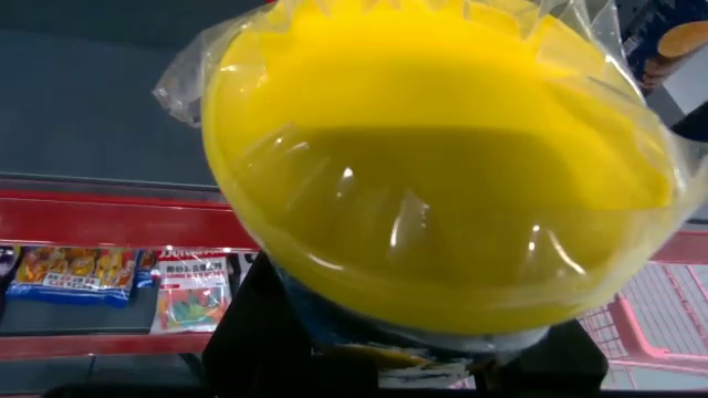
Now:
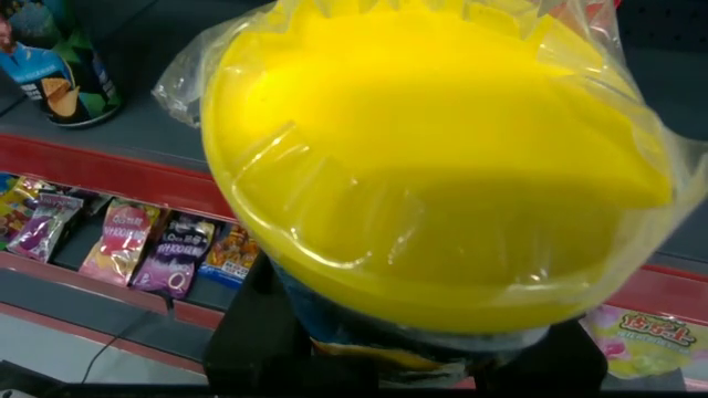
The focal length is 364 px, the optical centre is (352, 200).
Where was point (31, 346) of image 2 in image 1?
out of view
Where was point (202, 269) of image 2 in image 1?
[13, 289]
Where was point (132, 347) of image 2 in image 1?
out of view
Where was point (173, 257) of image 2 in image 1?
out of view
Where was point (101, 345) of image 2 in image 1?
out of view
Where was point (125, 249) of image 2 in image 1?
out of view
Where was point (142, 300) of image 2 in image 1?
out of view
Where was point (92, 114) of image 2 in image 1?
out of view
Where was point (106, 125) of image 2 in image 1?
out of view
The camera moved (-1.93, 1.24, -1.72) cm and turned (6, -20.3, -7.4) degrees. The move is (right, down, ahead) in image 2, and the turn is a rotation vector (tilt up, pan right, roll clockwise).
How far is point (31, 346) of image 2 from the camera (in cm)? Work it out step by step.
Same point in image 1: out of view, so can't triangulate
Depth ≈ 106.5 cm
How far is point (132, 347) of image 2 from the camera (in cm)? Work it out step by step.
Same point in image 1: out of view, so can't triangulate
Depth ≈ 102.7 cm
